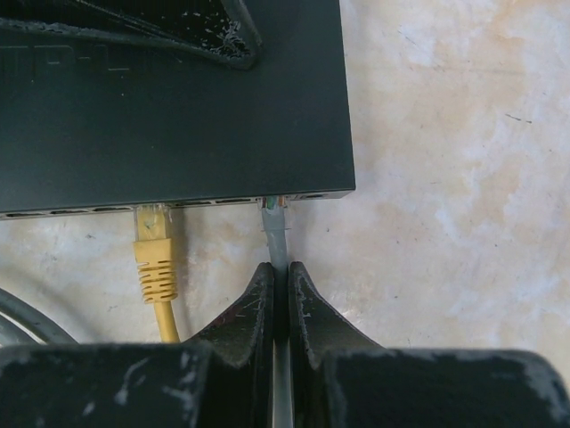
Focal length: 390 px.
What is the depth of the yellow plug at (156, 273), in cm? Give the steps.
Actual size ≈ 1.2 cm
Edge pixels: (139, 275), (174, 272)
Size in pixels = sqrt((174 - 139)^2 + (275 - 272)^2) = 35 px
Distance from the camera = focal length * actual size / size in pixels = 390 * 1.2 / 35 = 13.4 cm
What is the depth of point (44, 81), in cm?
12.7
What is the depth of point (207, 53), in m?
0.125
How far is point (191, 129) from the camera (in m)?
0.130
